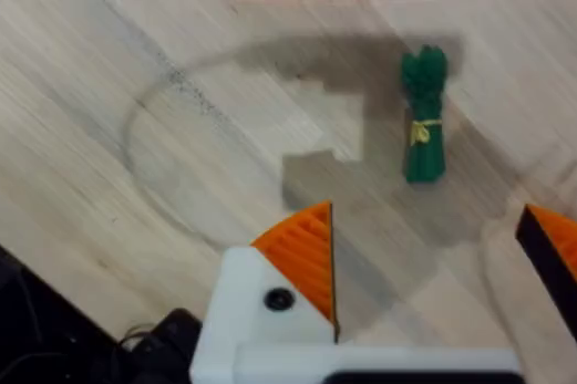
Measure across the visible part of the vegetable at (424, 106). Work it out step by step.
Physical size ≈ 10.1 cm
Edges: (424, 45), (424, 183)
Size in the image = 183 − 45 = 138 px
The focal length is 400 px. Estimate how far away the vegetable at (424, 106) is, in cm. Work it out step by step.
Distance = focal length × physical size / size in the image = 400 × 10.1 / 138 = 29.3 cm
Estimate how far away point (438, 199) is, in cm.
33.9
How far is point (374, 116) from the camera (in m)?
0.323
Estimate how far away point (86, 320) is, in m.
0.373
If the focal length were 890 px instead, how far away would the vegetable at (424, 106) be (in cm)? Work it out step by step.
Distance = focal length × physical size / size in the image = 890 × 10.1 / 138 = 65.1 cm
